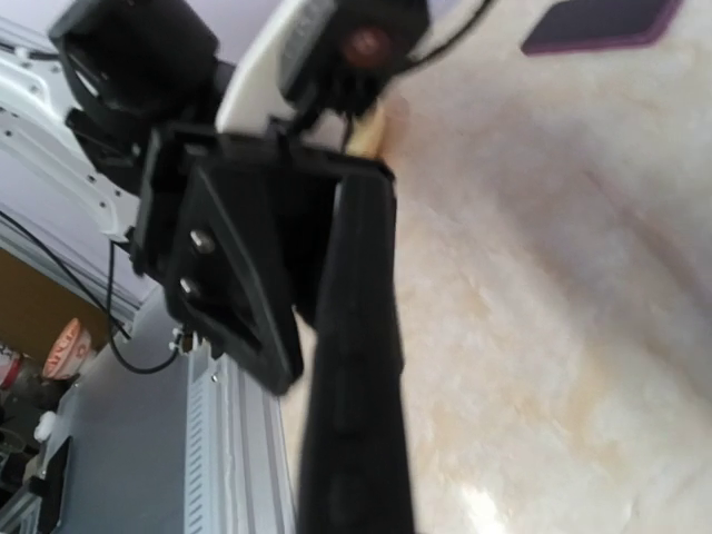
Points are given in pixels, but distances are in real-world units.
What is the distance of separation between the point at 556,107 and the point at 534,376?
0.744 feet

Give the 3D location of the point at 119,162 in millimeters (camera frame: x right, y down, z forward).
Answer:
(-129, -58, 301)

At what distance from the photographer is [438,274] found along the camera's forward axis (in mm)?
410

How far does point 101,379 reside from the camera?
0.83 m

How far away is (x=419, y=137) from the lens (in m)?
0.55

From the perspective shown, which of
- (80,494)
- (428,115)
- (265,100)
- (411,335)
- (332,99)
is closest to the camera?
(332,99)

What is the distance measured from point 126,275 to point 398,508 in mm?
889

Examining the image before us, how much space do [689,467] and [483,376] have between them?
5.25 inches

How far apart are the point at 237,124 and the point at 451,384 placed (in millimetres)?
207

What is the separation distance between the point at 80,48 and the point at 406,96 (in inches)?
17.77

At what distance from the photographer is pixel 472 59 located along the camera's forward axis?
561 millimetres

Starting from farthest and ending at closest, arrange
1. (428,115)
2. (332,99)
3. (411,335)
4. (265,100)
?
(428,115) → (411,335) → (265,100) → (332,99)

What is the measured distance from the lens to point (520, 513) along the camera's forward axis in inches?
10.25

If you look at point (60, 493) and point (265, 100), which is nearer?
point (265, 100)

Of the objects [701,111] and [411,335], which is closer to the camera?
[701,111]

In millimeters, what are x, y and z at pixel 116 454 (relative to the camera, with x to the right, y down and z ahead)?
(-282, 225, 635)

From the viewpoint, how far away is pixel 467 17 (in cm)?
62.4

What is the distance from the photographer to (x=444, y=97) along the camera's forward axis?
557 millimetres

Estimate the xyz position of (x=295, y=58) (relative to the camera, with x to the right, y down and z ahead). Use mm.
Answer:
(-17, -66, 172)

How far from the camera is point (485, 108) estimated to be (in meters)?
0.49

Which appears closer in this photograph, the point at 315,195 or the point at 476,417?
the point at 315,195

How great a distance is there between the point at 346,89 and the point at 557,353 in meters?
0.19

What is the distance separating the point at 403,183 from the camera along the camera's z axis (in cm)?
51.8
